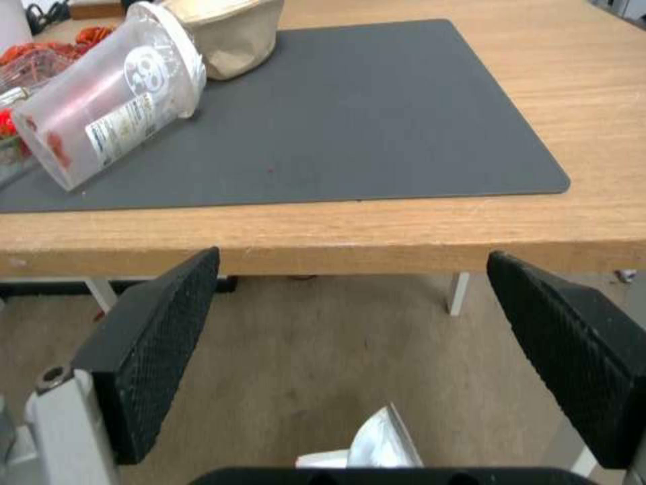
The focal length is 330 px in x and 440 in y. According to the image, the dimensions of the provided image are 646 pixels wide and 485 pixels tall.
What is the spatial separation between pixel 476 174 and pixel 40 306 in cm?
151.5

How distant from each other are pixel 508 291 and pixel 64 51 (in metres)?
0.57

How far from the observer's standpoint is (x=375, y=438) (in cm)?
56.3

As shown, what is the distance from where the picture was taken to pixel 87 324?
1.13 meters

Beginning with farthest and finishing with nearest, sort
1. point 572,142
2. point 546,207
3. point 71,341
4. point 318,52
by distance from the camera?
point 71,341
point 318,52
point 572,142
point 546,207

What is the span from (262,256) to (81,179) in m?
0.17

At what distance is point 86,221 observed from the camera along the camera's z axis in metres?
0.24

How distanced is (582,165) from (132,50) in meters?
0.35

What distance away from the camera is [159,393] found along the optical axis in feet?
0.26

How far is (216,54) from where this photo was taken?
36.7 cm

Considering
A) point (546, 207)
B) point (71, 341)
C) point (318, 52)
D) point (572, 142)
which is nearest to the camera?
point (546, 207)

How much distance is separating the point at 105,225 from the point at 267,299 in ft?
3.04

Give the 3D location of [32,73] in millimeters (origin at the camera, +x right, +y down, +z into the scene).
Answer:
(-369, -162, 406)

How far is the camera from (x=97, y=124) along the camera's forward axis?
0.25 metres

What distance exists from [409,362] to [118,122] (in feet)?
2.89

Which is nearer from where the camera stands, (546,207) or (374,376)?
(546,207)

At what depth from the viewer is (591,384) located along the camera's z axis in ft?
0.25

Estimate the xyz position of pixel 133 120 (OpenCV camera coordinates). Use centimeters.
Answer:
(-16.1, -7.8, 27.1)

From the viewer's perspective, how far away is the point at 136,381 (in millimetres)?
69

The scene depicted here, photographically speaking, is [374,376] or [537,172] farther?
[374,376]

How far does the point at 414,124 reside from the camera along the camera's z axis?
0.28 metres

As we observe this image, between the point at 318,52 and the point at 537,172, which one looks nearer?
the point at 537,172

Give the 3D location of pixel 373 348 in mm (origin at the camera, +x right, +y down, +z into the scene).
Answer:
(150, 241, 999)
